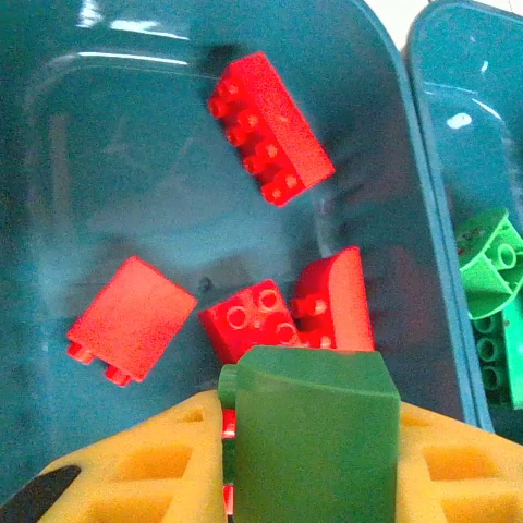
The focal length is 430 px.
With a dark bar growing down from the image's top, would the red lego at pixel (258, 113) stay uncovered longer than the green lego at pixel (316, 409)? no
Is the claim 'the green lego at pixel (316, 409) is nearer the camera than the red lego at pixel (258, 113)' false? no
